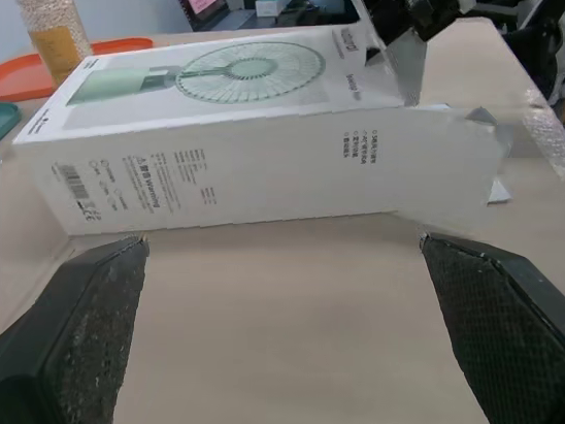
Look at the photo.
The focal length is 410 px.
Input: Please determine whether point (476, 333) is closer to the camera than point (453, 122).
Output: yes
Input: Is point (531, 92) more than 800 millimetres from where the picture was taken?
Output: no
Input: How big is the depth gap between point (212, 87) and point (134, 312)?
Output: 187 millimetres
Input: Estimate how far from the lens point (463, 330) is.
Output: 84 millimetres
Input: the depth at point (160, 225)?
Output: 290 millimetres
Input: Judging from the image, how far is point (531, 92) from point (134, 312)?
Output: 463 millimetres
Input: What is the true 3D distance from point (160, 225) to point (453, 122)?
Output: 203 millimetres
